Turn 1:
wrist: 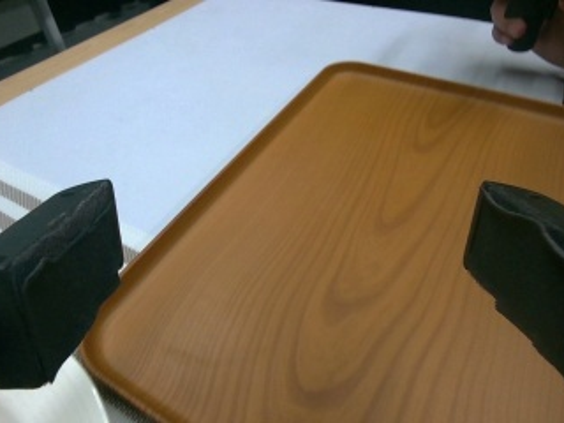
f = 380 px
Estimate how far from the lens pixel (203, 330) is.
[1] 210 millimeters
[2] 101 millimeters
[1]
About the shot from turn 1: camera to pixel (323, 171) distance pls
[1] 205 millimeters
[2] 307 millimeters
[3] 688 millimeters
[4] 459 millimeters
[2]
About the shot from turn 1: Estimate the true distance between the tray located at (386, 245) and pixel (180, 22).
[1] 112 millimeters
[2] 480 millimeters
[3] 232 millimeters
[2]
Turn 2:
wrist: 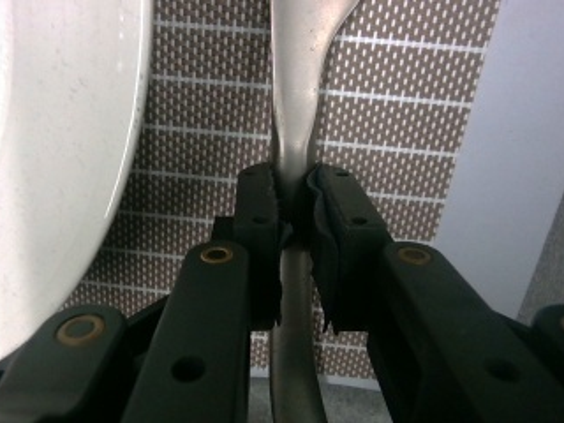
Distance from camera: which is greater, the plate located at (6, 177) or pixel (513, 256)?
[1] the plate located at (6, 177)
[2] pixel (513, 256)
[2]
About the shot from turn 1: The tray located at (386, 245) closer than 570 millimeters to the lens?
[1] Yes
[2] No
[1]
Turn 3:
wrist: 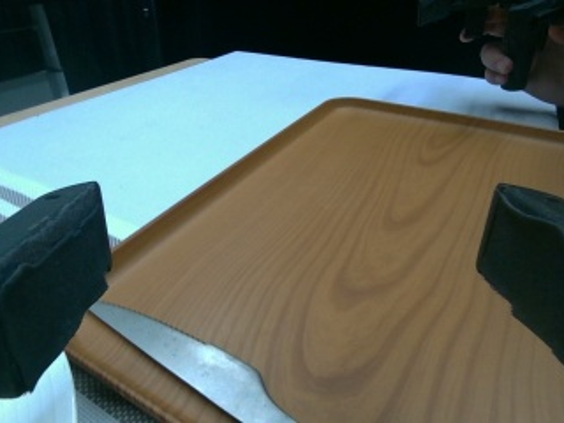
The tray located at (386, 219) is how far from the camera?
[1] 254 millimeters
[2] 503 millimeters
[1]
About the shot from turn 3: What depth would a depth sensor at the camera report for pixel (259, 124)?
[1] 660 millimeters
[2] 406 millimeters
[2]
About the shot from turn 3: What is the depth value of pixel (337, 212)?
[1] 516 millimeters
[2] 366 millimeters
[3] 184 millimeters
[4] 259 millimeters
[4]
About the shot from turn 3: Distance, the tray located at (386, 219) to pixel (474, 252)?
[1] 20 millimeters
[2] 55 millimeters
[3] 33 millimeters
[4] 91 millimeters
[2]
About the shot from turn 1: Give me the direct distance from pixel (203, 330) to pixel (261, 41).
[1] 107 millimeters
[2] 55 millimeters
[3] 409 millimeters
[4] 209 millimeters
[3]
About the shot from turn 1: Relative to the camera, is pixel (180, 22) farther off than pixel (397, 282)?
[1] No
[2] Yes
[2]
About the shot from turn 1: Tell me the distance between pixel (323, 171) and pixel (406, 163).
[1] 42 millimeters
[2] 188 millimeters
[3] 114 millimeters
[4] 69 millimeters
[4]
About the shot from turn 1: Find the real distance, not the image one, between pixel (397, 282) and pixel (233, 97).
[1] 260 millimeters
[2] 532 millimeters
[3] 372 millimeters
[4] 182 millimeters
[1]
